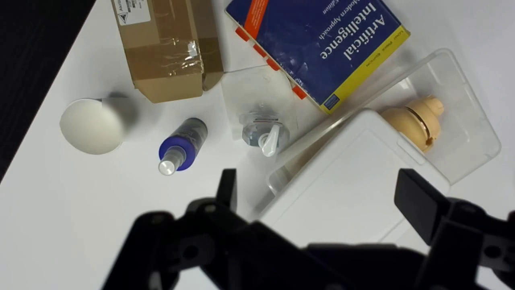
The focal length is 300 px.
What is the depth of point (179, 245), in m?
0.110
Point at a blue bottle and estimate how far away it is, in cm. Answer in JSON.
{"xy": [181, 146], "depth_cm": 41.5}
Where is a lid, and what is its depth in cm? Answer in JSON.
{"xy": [91, 123], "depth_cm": 42.8}
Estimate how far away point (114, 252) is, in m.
0.620
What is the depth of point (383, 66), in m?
0.540
